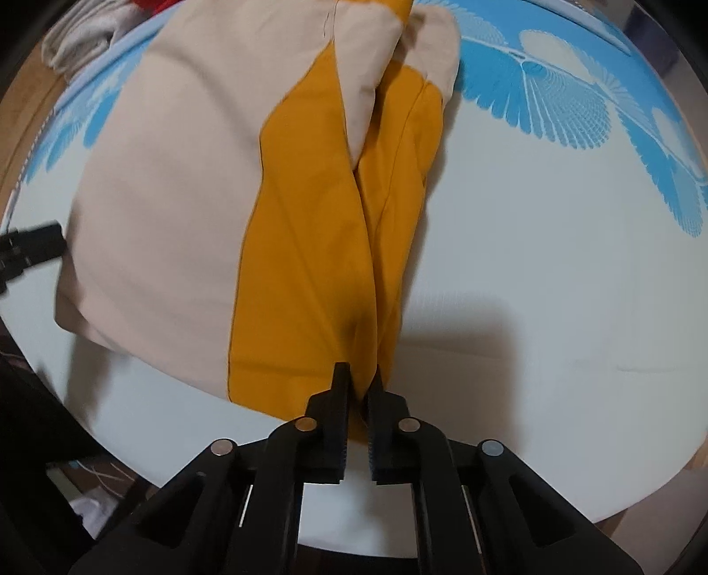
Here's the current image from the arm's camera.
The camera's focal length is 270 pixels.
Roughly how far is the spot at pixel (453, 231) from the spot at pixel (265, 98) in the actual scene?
5.8 inches.

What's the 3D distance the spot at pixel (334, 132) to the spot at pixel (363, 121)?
0.8 inches.

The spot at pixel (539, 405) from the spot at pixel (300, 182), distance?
8.2 inches.

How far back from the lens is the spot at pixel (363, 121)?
5.1 inches.

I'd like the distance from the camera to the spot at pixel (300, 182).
5.1 inches.

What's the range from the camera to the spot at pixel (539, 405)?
5.9 inches.

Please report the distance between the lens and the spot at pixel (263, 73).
4.9 inches.

